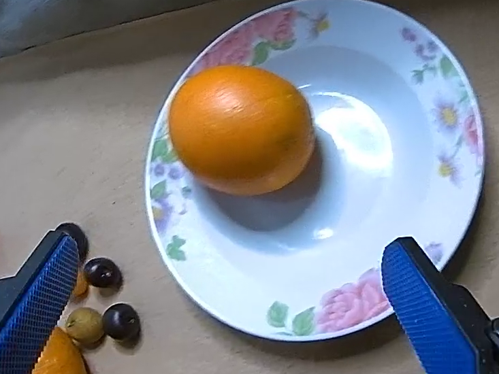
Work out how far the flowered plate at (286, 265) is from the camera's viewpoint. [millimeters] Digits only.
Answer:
205
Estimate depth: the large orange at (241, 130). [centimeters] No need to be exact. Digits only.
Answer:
19
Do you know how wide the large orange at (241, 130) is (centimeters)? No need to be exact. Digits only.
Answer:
7
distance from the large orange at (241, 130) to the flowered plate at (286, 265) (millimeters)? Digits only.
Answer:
76
